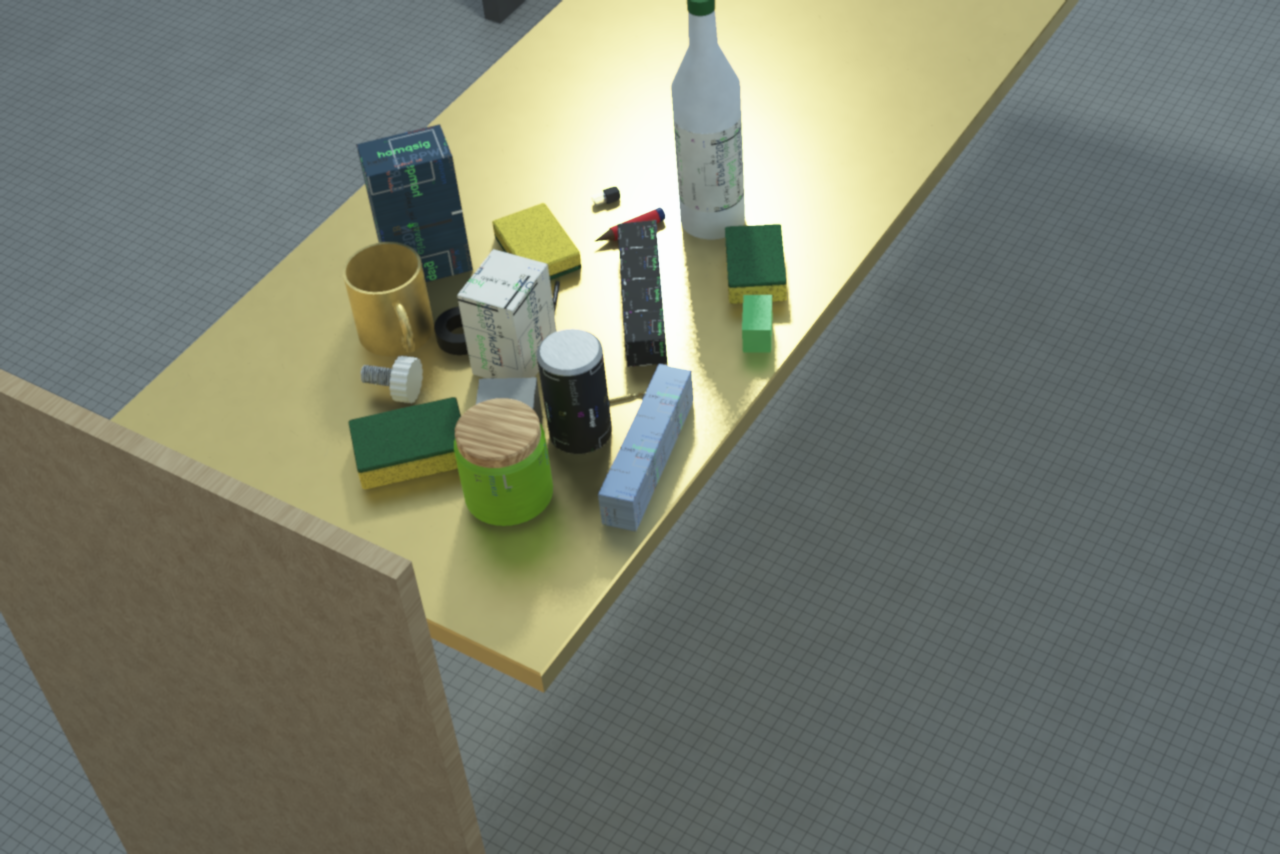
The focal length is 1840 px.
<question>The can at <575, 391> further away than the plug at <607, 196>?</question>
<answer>no</answer>
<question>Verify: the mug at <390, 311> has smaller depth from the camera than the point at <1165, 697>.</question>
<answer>yes</answer>
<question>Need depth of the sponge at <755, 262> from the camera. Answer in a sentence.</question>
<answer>From the lens, the sponge at <755, 262> is about 2.02 meters away.</answer>
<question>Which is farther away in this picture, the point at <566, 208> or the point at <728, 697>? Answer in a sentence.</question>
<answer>Between the point at <566, 208> and the point at <728, 697>, the more distant from the lens is the point at <728, 697>.</answer>
